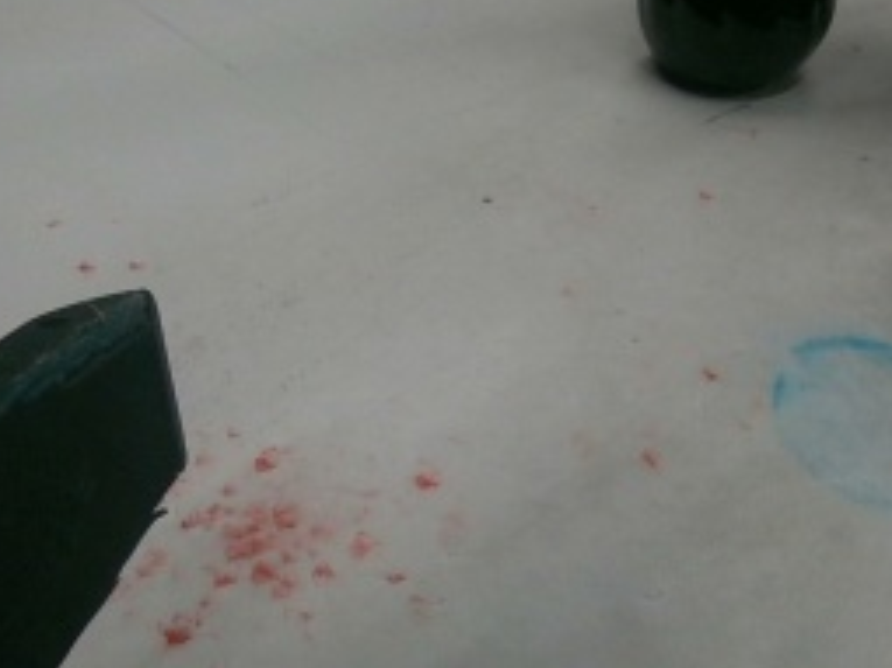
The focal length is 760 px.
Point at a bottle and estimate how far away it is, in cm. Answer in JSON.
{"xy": [736, 1], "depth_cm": 23.8}
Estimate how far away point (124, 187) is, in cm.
21.9
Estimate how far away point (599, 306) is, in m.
0.190
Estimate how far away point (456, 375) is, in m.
0.172
